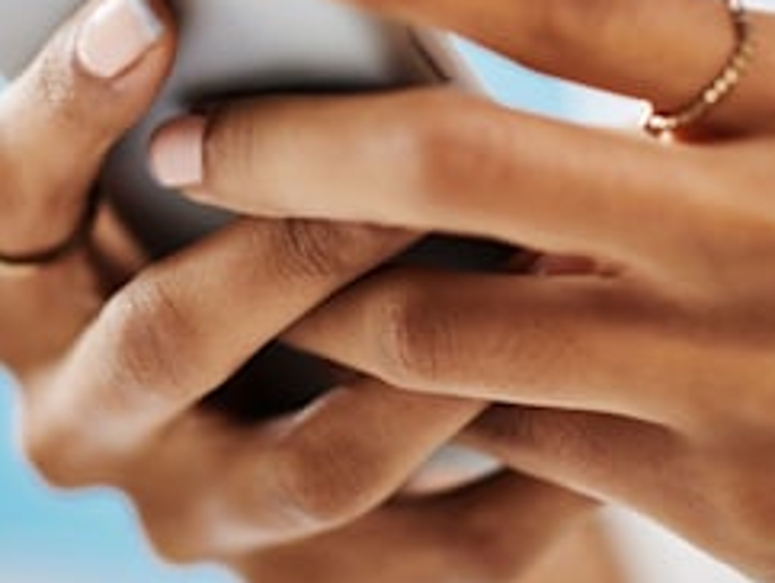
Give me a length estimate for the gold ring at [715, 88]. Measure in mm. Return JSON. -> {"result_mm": 19}
